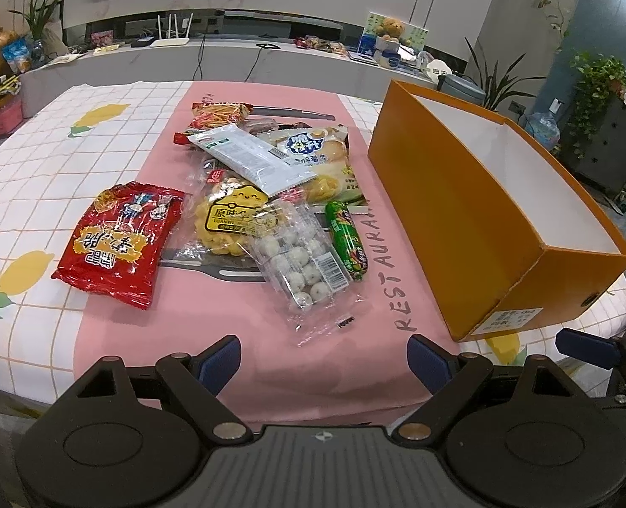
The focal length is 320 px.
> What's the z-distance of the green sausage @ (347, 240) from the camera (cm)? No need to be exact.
26 cm.
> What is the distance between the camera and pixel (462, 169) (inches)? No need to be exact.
9 in.
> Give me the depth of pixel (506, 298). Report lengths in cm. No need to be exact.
18 cm.
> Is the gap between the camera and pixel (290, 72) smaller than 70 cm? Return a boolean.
False
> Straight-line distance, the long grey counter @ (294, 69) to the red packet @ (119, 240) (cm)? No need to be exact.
148 cm.
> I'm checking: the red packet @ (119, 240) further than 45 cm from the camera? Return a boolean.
False
